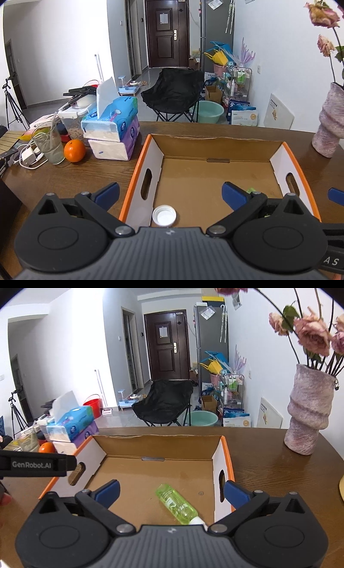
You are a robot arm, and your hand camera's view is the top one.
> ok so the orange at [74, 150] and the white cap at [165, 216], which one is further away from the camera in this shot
The orange is further.
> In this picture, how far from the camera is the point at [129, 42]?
About 2.89 m.
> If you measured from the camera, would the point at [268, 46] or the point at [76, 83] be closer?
It's the point at [268, 46].
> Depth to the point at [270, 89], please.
It's 1.23 m away.
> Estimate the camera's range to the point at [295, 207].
About 0.07 m.
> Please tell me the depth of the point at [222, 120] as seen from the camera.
The camera is 1.87 m from the point at [222, 120].
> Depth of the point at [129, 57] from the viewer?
Depth: 2.99 m.
